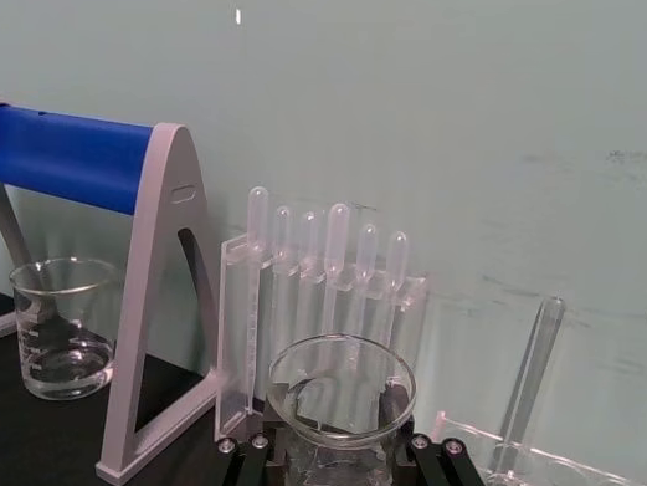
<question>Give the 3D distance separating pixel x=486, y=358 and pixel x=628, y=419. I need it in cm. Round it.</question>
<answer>approx 10 centimeters</answer>
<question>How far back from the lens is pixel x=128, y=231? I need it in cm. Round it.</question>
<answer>I'd estimate 53 centimeters.</answer>
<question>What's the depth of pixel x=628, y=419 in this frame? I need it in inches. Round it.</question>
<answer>14 inches from the camera.</answer>
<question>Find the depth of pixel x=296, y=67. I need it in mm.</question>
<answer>It's about 395 millimeters away.</answer>
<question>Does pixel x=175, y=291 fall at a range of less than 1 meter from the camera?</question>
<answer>Yes.</answer>
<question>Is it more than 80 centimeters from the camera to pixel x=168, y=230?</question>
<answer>No.</answer>
